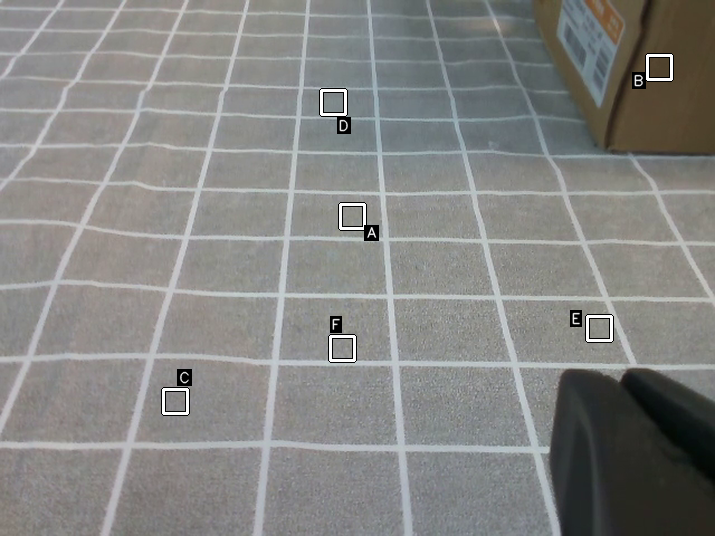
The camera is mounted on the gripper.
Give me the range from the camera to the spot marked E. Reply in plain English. The spot marked E appears at a camera distance of 29.1 centimeters.
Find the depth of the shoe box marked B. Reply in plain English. The z-distance from the camera to the shoe box marked B is 35.6 centimeters.
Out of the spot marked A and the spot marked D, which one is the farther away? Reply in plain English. Between the spot marked A and the spot marked D, the one lying at greater depth is the spot marked D.
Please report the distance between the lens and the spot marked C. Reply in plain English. The depth at the spot marked C is 25.8 centimeters.
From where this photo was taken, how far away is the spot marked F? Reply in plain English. The spot marked F sits 27.9 centimeters from the camera.
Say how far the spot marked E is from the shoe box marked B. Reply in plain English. Taking depth into account, the spot marked E and the shoe box marked B are 15.6 centimeters apart.
